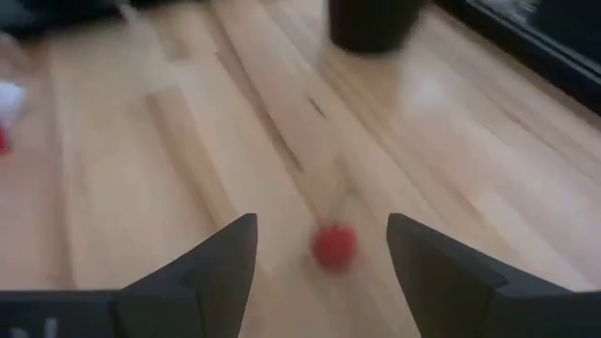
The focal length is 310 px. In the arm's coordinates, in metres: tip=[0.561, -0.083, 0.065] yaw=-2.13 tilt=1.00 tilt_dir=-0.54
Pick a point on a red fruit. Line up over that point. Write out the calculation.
Red fruit: pixel (333, 246)
Spot straight below the gripper: (321, 283)
Error right in the image ≈ 0.008 m
Error up in the image ≈ 0.018 m
Image right, in the arm's axes = (cos(yaw), sin(yaw)) = (cos(-2.13), sin(-2.13)) = (-0.531, -0.848)
Image up, in the arm's axes = (-sin(yaw), cos(yaw)) = (0.848, -0.531)
Move = error right · image right + error up · image up = 0.008 · (-0.531, -0.848) + 0.018 · (0.848, -0.531) = (0.011, -0.016) m
Target = tip + move = (0.561, -0.083) + (0.011, -0.016) = (0.572, -0.099) m
Distance to move = √(0.011² + (-0.016)²) = 0.019 m
Lined up before the move (within 0.02 m)? 0.019 < 0.02, so yes
